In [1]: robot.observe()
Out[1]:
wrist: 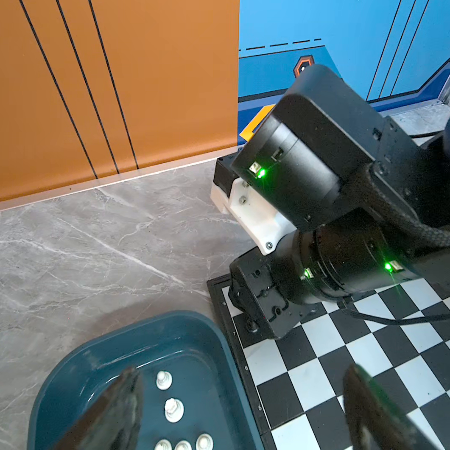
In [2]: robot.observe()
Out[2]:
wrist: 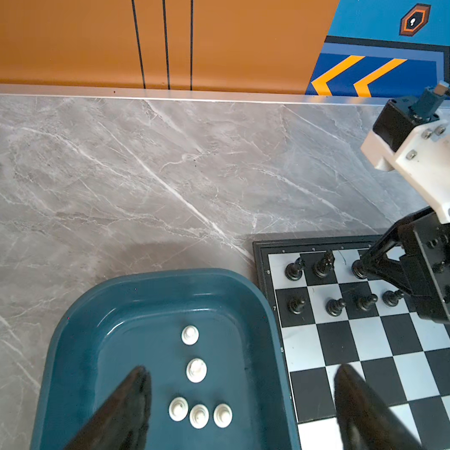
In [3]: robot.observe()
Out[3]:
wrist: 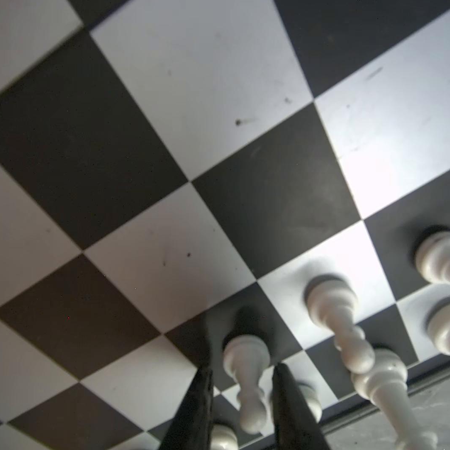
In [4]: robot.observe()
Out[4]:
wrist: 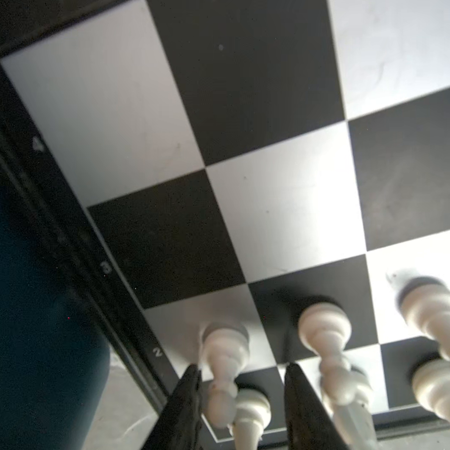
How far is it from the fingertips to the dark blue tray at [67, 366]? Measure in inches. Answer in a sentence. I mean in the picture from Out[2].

Measured at the fingertips, my distance to the dark blue tray at [67, 366] is 7.1 inches.

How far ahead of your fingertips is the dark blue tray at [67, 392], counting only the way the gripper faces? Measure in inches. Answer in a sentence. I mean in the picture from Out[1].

In the gripper's forward direction, the gap from the tips to the dark blue tray at [67, 392] measures 4.2 inches.

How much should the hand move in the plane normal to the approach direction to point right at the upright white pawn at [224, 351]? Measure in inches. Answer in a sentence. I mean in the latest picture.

In its own frame, the gripper should go toward the upright white pawn at [224, 351] by 0.2 inches left and 0.5 inches up.

